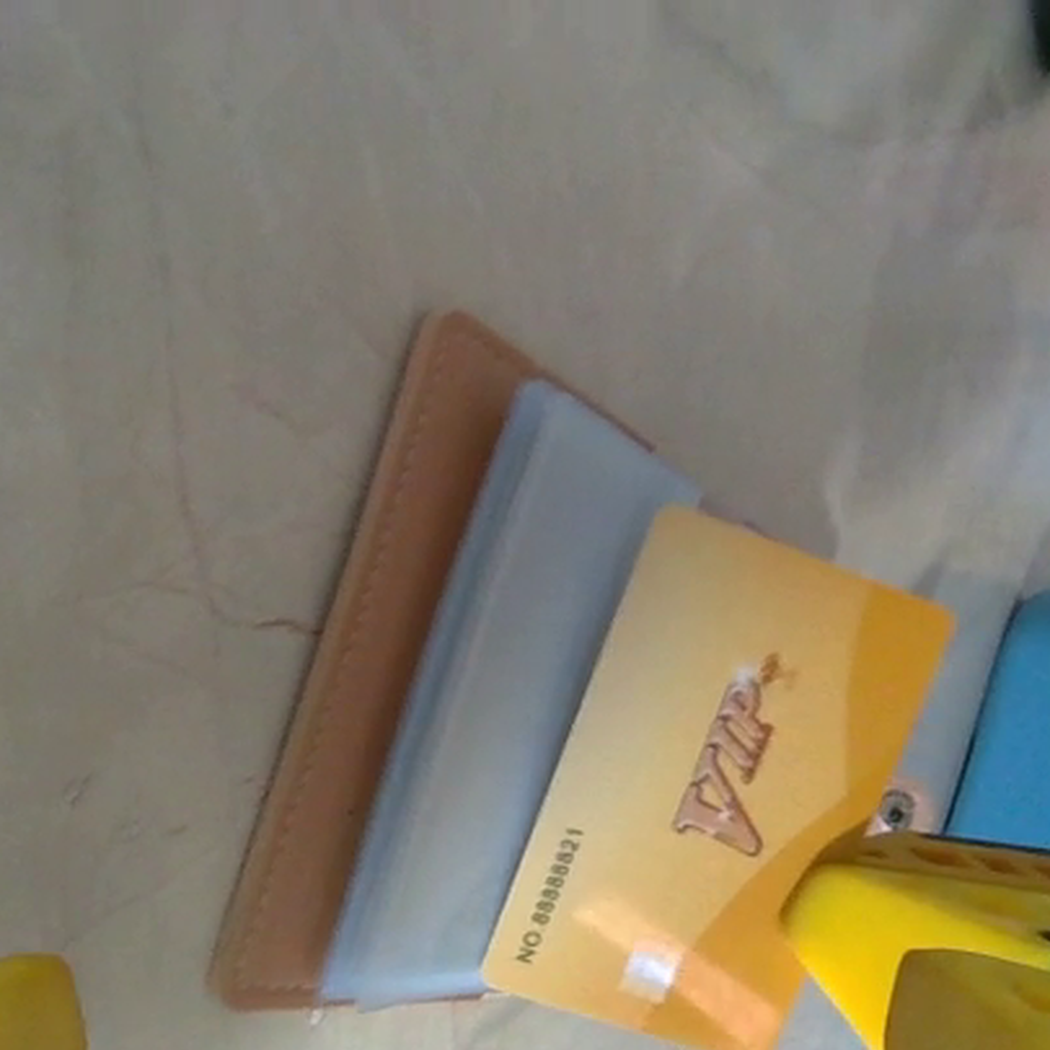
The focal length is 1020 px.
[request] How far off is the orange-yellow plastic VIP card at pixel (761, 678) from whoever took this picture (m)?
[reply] roughly 0.164 meters
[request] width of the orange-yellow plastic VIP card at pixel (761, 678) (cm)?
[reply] roughly 4.8 centimeters
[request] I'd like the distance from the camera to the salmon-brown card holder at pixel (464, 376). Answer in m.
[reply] roughly 0.153 meters
